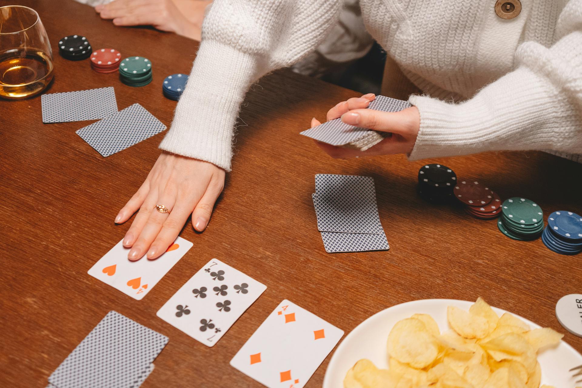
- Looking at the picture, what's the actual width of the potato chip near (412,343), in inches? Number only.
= 1.6
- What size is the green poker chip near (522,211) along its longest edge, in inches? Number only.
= 1.6
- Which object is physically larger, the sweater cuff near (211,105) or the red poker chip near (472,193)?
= sweater cuff
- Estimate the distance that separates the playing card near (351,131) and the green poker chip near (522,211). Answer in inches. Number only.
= 7.6
